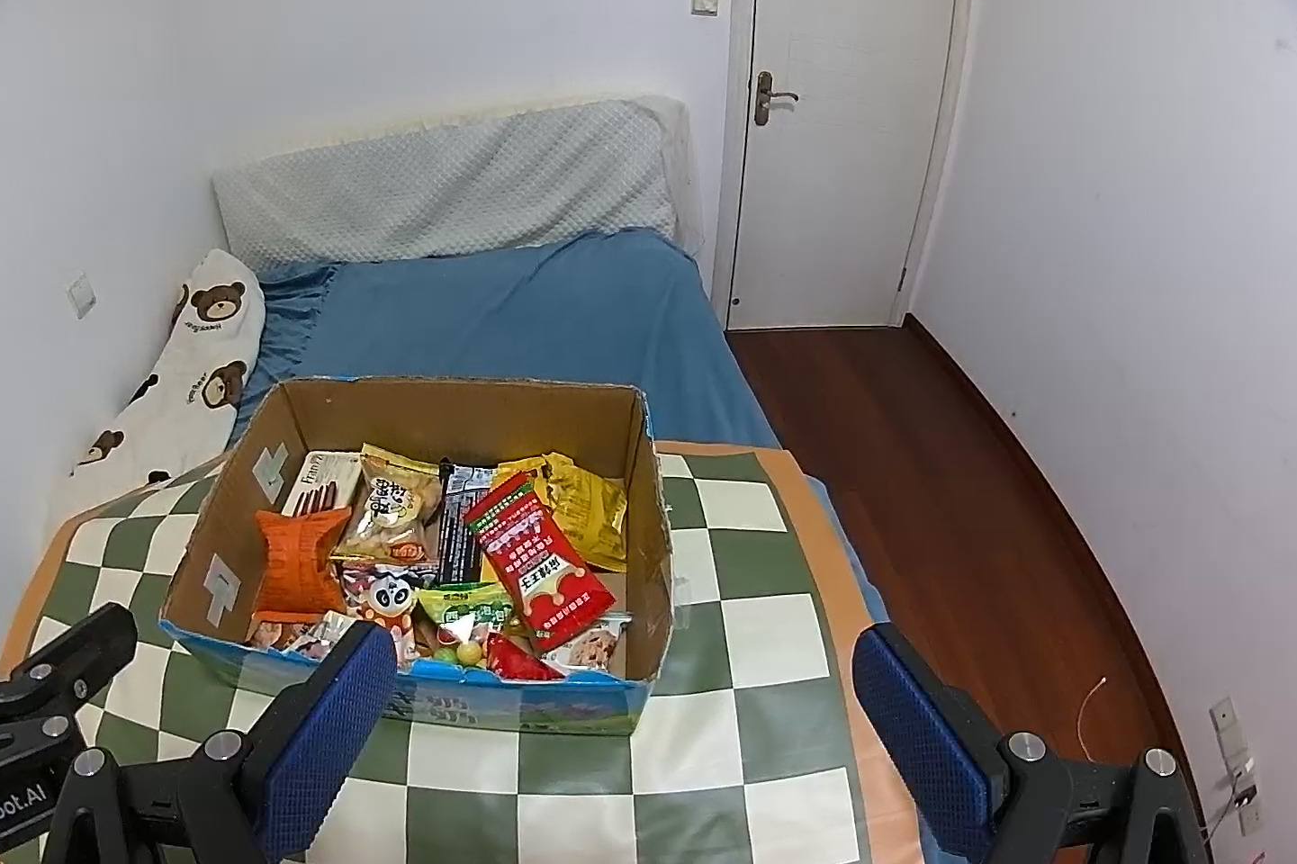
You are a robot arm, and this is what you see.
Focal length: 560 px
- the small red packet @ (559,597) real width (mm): 53
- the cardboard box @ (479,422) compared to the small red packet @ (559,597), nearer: small red packet
